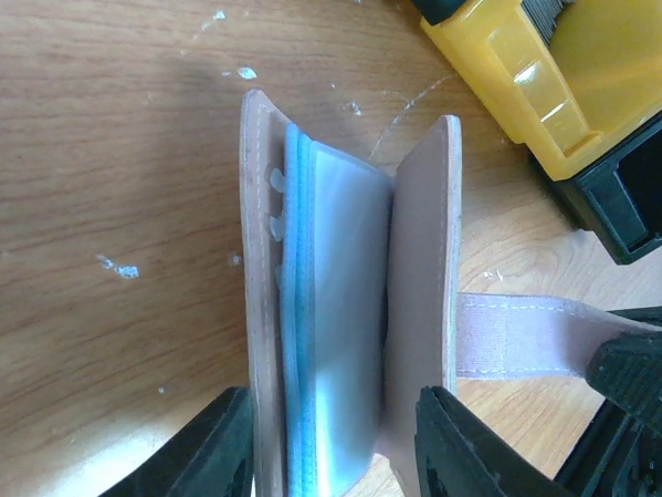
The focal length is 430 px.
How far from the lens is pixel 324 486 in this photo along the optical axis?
0.102 metres

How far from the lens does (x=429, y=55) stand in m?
0.207

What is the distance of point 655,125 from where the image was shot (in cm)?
21.9

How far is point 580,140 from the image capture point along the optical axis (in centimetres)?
22.2

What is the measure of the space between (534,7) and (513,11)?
10.1 cm

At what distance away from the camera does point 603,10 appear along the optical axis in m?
0.250

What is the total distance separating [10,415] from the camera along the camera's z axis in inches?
3.69

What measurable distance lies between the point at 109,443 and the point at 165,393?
1.7 centimetres

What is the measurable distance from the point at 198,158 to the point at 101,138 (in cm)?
2.6

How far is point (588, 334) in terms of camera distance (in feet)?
0.354

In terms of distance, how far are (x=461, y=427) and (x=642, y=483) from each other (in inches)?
16.10

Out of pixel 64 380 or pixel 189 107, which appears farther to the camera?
pixel 189 107

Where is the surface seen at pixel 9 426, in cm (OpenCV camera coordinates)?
(-7.1, 3.9, 9.3)

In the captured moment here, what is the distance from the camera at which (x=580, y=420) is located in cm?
31.6

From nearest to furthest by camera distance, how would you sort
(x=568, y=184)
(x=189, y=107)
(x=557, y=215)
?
(x=189, y=107) → (x=568, y=184) → (x=557, y=215)

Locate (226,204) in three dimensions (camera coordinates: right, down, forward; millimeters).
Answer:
(-32, -13, 132)

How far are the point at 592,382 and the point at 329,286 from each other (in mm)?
70

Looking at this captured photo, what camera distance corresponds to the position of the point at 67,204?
0.340 ft

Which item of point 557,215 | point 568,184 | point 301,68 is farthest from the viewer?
point 557,215

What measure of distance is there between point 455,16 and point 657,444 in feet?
1.336

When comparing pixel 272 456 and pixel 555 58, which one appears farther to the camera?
pixel 555 58

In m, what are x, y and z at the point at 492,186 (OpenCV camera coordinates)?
(0.090, -0.034, 0.241)
